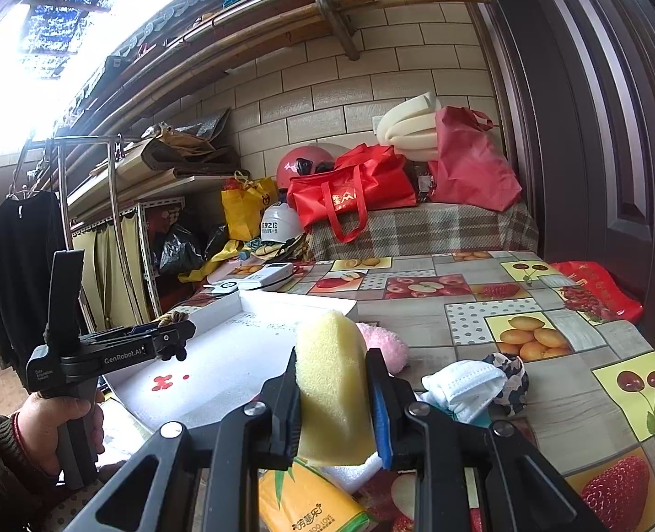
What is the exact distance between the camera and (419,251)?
84.0cm

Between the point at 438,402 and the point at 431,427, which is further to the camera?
the point at 438,402

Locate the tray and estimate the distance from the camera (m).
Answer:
(227,371), 0.322 m

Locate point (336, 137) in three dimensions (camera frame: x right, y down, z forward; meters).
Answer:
(0.039, -0.567, 1.160)

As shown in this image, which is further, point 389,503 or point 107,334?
point 107,334

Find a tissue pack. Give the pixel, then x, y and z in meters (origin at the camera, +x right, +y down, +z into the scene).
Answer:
(311,516), at (-0.010, 0.137, 0.109)

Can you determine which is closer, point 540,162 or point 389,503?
point 389,503

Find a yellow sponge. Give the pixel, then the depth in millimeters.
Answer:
(331, 384), 86 millimeters

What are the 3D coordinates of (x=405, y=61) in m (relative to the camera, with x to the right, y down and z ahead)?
(0.332, -0.909, 0.975)

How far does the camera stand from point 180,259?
1101 mm

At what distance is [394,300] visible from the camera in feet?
1.57

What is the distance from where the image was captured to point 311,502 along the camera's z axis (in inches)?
4.65

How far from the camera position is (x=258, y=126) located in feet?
4.08

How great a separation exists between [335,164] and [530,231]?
0.69 metres

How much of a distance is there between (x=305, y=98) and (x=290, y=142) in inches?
9.08

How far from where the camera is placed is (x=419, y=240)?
2.720 feet

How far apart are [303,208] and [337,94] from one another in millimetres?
620

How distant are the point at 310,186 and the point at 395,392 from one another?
89.8 cm

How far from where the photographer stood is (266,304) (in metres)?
0.48

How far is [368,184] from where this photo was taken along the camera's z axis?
822 millimetres

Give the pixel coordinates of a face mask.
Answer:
[463, 379]
